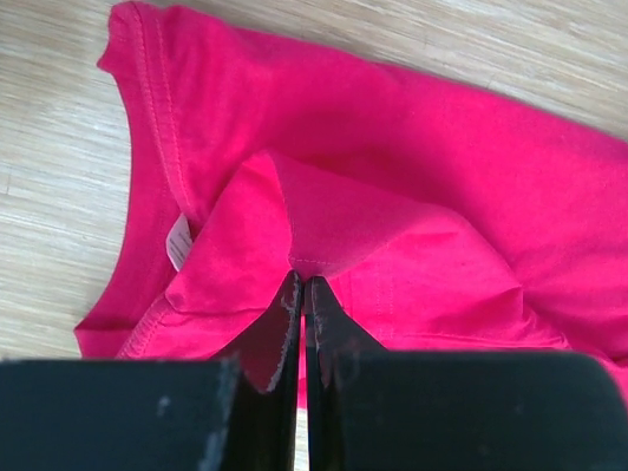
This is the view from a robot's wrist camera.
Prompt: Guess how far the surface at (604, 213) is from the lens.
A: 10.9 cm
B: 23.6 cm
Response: B: 23.6 cm

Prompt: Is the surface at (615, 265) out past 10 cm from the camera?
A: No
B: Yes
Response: B: Yes

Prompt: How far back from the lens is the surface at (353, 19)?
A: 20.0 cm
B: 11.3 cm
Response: A: 20.0 cm

